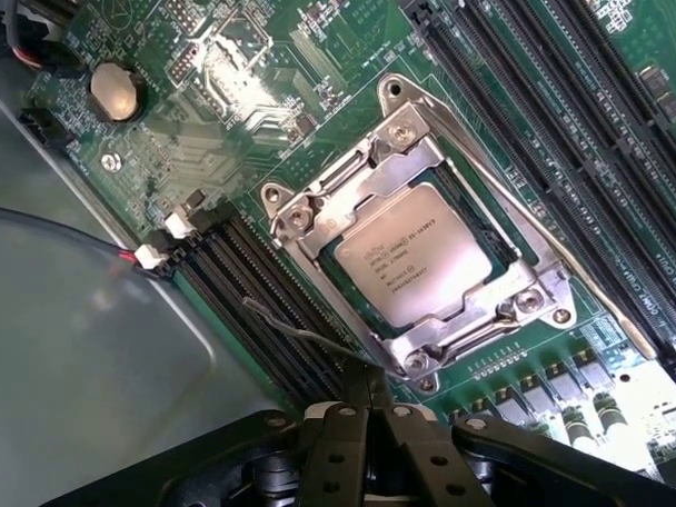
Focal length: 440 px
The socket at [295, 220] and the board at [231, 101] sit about 1.9 inches from each other.
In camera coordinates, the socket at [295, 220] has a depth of 6.3 inches.
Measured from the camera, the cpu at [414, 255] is 5.9 inches away.
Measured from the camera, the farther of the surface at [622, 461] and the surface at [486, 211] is the surface at [622, 461].
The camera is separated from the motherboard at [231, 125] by 6.3 inches.
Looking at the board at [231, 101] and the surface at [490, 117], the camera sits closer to the surface at [490, 117].
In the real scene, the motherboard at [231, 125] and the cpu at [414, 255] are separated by 3.2 inches, point to point.
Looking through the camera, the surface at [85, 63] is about 6.5 inches away.
